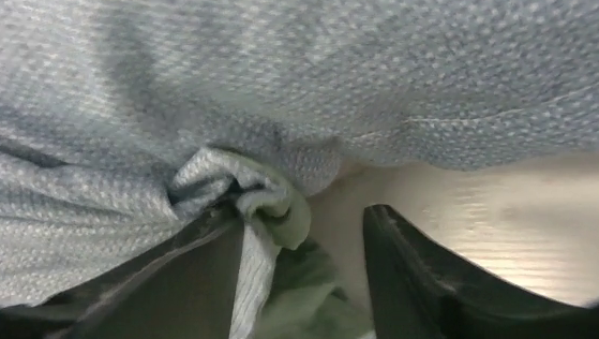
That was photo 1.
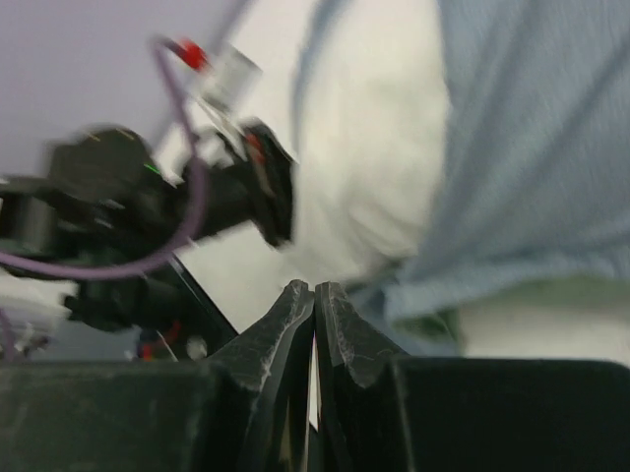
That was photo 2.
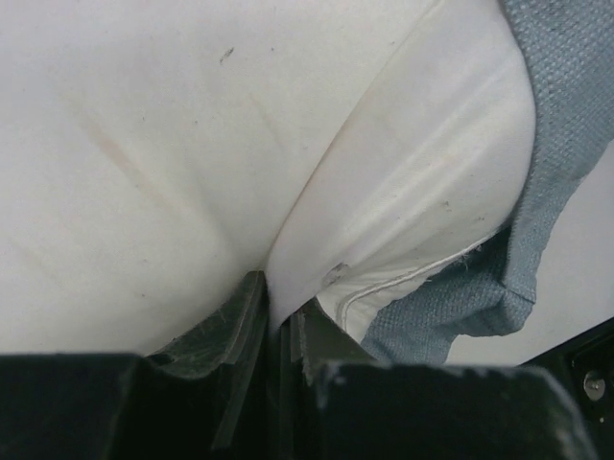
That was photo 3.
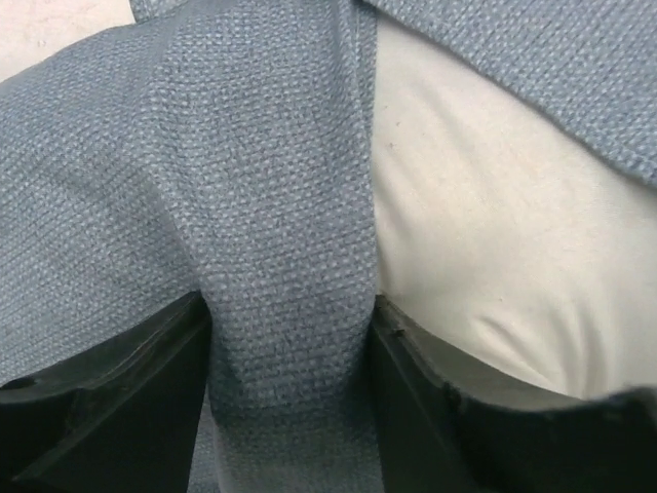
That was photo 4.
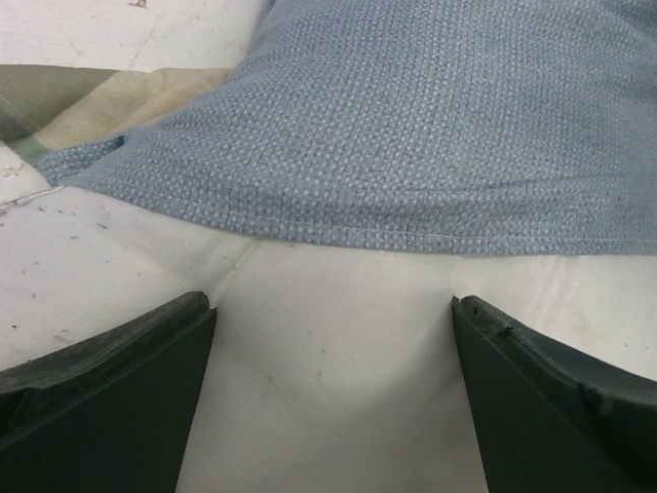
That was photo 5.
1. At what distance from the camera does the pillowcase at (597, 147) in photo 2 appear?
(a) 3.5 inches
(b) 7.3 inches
(b) 7.3 inches
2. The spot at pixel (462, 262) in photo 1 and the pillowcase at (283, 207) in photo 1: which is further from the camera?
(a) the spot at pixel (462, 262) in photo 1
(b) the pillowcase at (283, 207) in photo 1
(b) the pillowcase at (283, 207) in photo 1
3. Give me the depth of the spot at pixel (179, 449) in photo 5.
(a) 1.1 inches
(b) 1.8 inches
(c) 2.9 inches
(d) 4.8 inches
(d) 4.8 inches
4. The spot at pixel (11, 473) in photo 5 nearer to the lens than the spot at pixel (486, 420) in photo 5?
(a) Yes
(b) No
(a) Yes
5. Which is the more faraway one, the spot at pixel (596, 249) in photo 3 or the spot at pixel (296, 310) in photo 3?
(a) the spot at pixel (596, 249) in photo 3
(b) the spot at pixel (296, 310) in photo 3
(a) the spot at pixel (596, 249) in photo 3
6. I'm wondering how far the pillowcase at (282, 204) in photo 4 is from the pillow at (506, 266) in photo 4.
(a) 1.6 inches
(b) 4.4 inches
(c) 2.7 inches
(c) 2.7 inches
